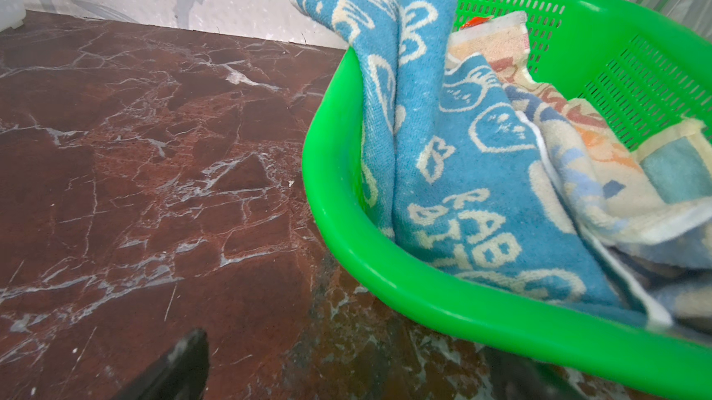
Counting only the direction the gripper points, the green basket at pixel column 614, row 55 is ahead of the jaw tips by 24.5 cm.
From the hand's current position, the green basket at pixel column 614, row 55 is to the right.
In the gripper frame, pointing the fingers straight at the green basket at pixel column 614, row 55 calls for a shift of 28.2 cm to the right and 6.8 cm up.
